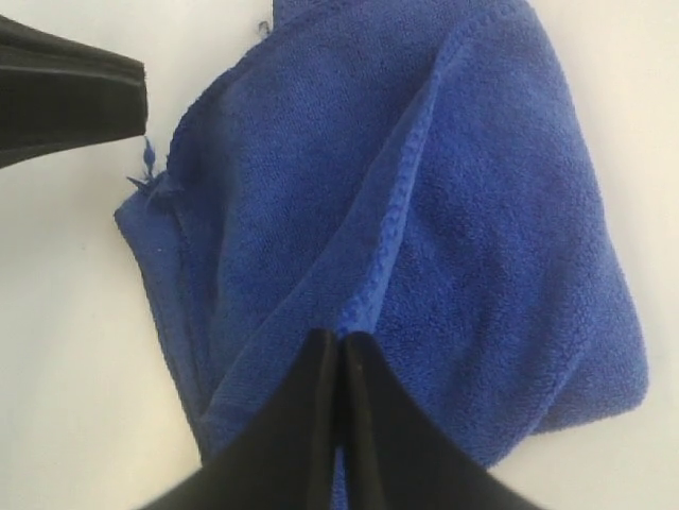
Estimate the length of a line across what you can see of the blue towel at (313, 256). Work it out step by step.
Real span ≈ 17.3 cm
Endpoints: (152, 307), (592, 169)
Span in the image = √((592 − 152)² + (307 − 169)²) = 461 px
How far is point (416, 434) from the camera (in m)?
0.08
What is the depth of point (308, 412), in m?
0.08
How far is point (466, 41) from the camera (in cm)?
18.1
